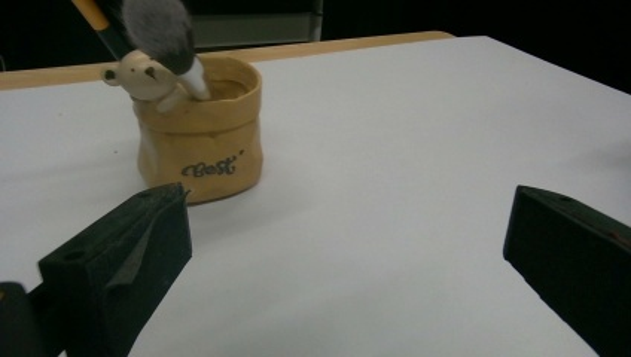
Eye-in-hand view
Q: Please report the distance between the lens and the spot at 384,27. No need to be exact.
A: Maybe 191 cm.
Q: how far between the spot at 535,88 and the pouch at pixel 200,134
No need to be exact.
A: About 46 cm.
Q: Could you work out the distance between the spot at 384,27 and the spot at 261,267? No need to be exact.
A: Looks like 201 cm.
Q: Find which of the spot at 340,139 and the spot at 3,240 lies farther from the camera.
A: That's the spot at 340,139.
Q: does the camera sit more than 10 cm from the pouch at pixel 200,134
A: yes
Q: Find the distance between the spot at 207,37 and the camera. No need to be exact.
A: Roughly 160 cm.
